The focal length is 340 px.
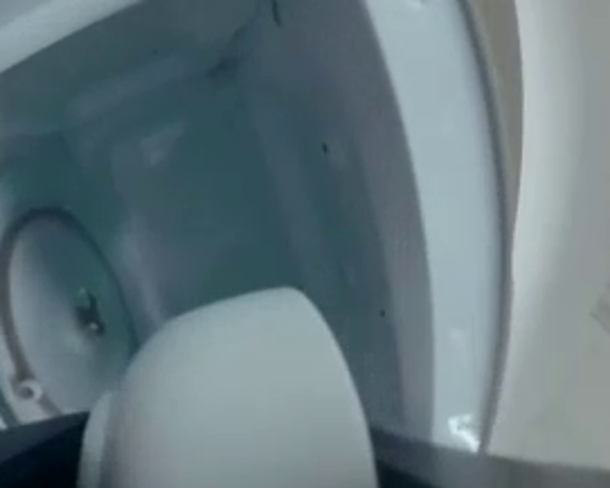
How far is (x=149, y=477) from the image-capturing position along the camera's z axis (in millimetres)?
65

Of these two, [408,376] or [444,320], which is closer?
[444,320]

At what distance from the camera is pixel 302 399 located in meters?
0.083

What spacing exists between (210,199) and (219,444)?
291 millimetres

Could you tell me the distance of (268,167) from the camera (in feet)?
1.081

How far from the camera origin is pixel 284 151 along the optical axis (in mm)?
296

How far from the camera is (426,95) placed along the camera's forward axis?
9.8cm

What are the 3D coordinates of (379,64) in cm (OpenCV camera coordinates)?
(2.4, -5.1, 9.7)

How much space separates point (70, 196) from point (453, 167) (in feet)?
0.835

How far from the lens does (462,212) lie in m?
0.114

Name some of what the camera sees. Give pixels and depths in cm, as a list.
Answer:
- bowl [237, 426]: 7.4 cm

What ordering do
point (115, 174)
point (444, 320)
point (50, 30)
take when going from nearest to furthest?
point (50, 30) < point (444, 320) < point (115, 174)

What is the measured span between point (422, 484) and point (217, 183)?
0.309m

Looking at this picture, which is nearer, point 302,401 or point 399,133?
point 302,401

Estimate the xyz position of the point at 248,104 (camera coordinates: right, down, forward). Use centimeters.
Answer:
(-4.7, -13.1, 30.5)

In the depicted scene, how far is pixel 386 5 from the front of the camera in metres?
0.087

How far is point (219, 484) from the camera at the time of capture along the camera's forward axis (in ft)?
0.221

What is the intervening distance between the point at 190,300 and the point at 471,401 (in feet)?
0.974
